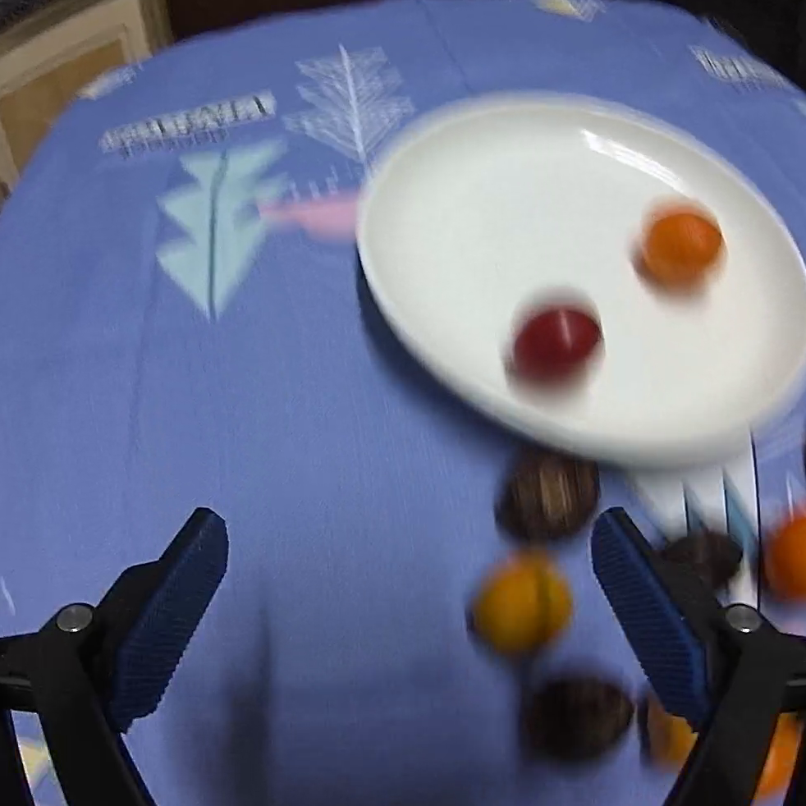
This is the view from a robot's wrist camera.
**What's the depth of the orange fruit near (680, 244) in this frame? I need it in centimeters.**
Close to 22 centimeters.

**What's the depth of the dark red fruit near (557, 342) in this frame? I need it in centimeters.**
Close to 20 centimeters.

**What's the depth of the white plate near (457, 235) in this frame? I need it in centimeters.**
Close to 27 centimeters.

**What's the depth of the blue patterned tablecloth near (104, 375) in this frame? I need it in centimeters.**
Close to 25 centimeters.

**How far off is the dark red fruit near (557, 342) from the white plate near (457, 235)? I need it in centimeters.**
I get 10 centimeters.

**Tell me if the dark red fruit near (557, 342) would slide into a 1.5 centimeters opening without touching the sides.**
nope

